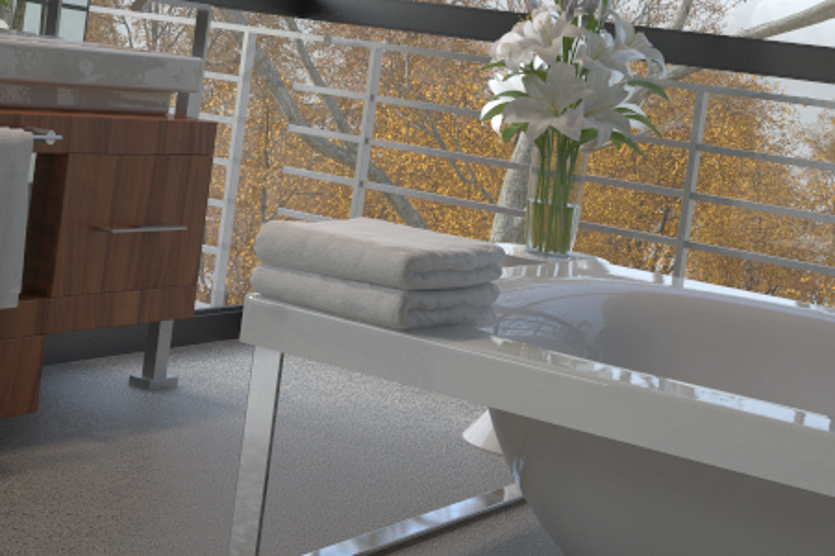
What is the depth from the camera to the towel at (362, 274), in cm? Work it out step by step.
Edge pixels: (254, 249), (498, 297)
Real span across the view ≈ 42.1 cm
Apparent span = sqrt((498 - 254)^2 + (297 - 249)^2) = 249 px
Focal length ≈ 1640 px
Distance from the camera = focal length * real span / apparent span = 1640 * 42.1 / 249 = 277.3 cm
